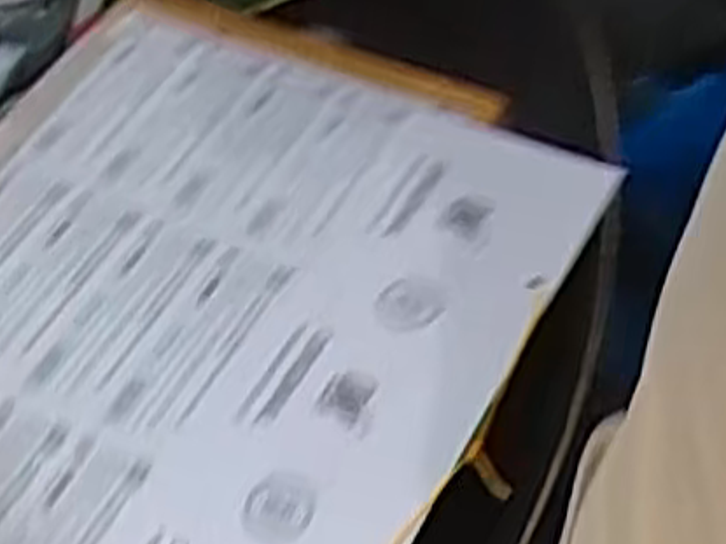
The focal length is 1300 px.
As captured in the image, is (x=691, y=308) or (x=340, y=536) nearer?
(x=691, y=308)

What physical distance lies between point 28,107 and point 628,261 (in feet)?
0.986

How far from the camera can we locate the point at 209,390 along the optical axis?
53.6 cm

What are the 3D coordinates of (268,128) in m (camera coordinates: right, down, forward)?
(-0.043, -0.066, 0.619)

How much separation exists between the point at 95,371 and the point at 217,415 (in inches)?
2.36

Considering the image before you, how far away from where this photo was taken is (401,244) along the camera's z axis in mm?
571

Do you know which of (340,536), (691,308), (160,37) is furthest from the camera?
(160,37)

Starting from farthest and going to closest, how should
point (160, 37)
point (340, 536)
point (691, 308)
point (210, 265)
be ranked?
point (160, 37), point (210, 265), point (340, 536), point (691, 308)

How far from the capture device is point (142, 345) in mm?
554

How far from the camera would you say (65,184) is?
24.07 inches

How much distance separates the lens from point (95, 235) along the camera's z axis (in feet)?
1.949

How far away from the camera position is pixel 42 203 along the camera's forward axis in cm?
60.8

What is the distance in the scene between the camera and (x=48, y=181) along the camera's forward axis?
616 mm

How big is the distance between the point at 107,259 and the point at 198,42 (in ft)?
0.407

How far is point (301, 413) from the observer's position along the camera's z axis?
0.526 m

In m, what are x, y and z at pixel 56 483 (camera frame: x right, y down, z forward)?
(-0.119, 0.083, 0.519)

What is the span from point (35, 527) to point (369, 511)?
0.421 feet

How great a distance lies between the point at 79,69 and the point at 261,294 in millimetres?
174

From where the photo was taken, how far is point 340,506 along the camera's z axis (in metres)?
0.499

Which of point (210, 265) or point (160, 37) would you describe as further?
point (160, 37)

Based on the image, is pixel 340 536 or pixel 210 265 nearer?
pixel 340 536

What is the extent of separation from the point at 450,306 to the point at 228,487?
0.119m

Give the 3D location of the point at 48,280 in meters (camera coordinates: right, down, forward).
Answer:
(-0.135, 0.005, 0.583)
